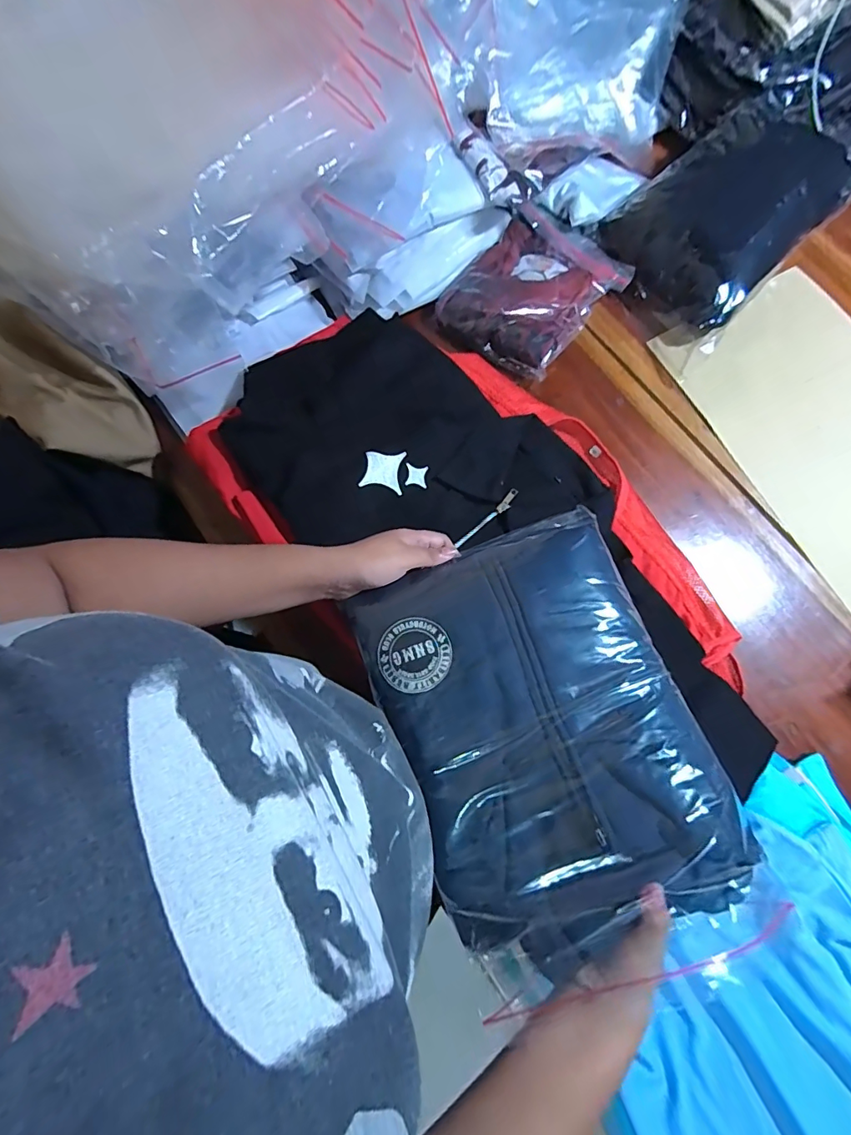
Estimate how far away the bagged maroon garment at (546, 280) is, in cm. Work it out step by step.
Endpoints: (583, 235), (478, 353)
Physical span ≈ 21.1 cm
Span in the image = √((583 - 478)² + (353 - 235)²) = 158 px
Focal length ≈ 480 px
Distance from the camera = focal length · physical span / span in the image = 480 · 21.1 / 158 = 64.1 cm
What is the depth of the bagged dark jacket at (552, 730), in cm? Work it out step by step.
Endpoints: (437, 566), (608, 957)
Physical span ≈ 35.9 cm
Span in the image = √((608 - 437)² + (957 - 566)²) = 427 px
Distance from the camera = focal length · physical span / span in the image = 480 · 35.9 / 427 = 40.4 cm
